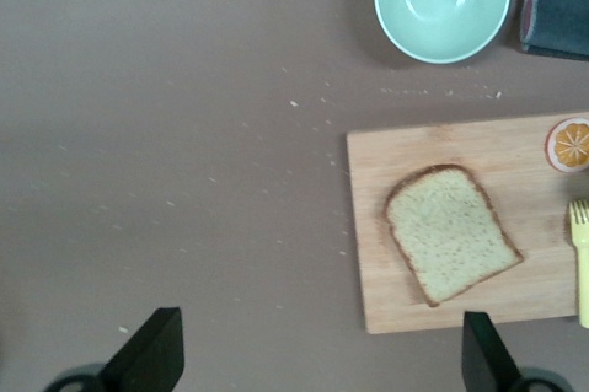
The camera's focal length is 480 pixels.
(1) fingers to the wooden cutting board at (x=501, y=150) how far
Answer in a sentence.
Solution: From the fingertips, the distance to the wooden cutting board at (x=501, y=150) comes to 36.9 centimeters.
